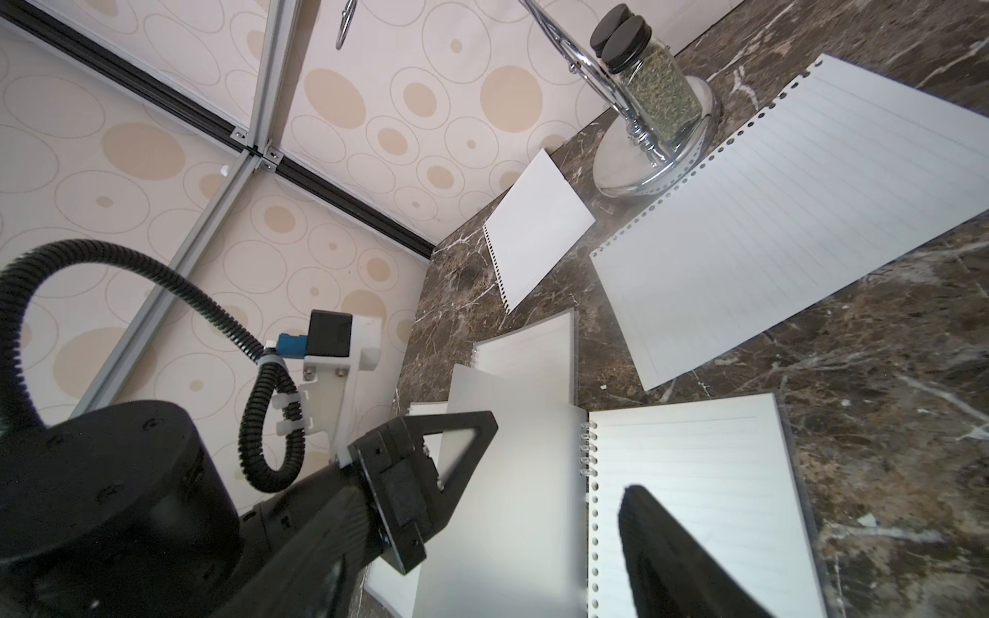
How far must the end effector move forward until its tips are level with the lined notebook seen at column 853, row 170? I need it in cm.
About 19.9 centimetres.
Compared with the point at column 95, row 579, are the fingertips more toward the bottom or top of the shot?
Top.
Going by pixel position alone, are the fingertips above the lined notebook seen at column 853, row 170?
No.
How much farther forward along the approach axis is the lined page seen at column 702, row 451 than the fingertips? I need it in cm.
About 11.9 centimetres.
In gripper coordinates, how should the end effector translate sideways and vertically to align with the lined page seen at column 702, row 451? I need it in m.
0.150 metres to the right and 0.110 metres down.
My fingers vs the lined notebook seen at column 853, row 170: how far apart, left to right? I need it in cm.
25.3 centimetres to the right.
